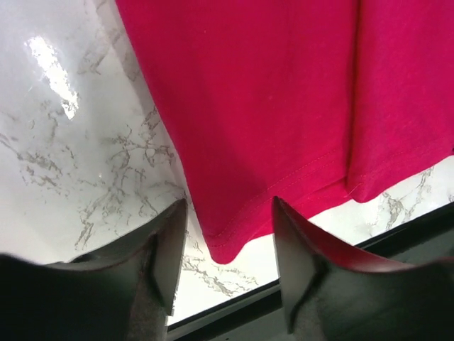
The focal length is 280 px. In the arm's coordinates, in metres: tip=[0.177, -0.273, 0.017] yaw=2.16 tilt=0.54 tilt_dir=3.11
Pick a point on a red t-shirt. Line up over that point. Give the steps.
Red t-shirt: at (313, 103)
Where the gripper would land: (227, 206)
Offset right in the picture ~ 0.047 m
Offset up in the picture ~ 0.051 m
Picture right, in the arm's axes = (cos(yaw), sin(yaw)) = (cos(2.16), sin(2.16)) = (-0.556, 0.831)
Picture up, in the arm's axes = (-sin(yaw), cos(yaw)) = (-0.831, -0.556)
Move = offset right * picture right + offset up * picture up = 0.047 * (-0.556, 0.831) + 0.051 * (-0.831, -0.556) = (-0.069, 0.011) m
Goal = tip + move = (0.177, -0.273) + (-0.069, 0.011) = (0.108, -0.262) m
Distance to move = sqrt((-0.069)**2 + 0.011**2) = 0.070 m
Lined up to begin with (within 0.02 m)? 0.070 >= 0.02, so no
